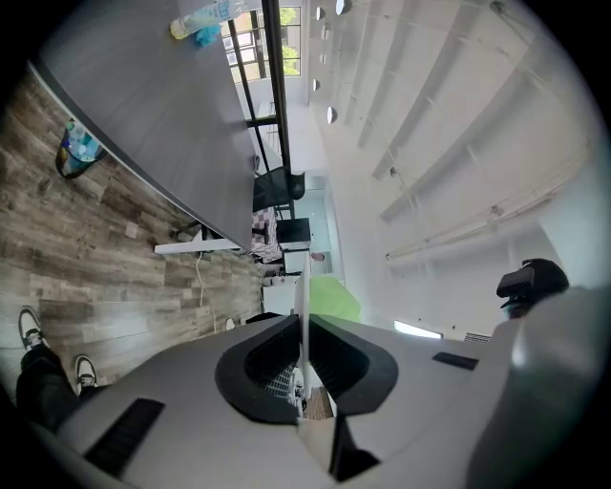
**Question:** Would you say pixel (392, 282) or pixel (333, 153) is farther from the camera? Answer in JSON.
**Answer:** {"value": "pixel (333, 153)"}

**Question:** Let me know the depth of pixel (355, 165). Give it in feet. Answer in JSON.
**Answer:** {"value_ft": 13.5}

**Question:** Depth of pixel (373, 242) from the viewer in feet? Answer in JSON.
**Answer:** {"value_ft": 13.3}

